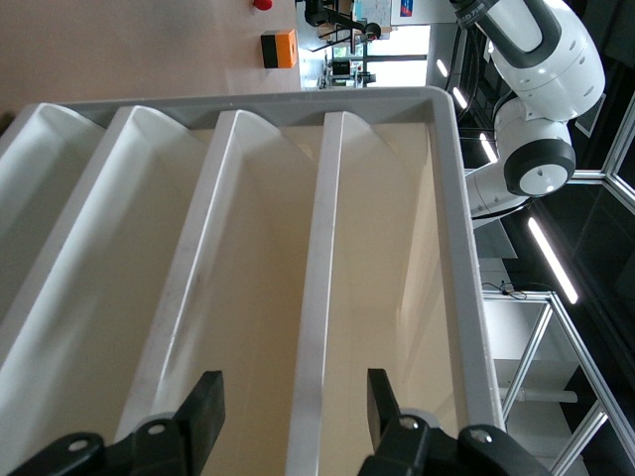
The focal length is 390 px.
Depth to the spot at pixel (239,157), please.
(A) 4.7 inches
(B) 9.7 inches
B
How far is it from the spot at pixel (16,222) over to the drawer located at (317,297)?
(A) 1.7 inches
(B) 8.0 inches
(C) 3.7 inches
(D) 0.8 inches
B
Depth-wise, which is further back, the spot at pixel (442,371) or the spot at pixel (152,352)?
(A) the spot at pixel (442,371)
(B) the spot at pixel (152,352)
A
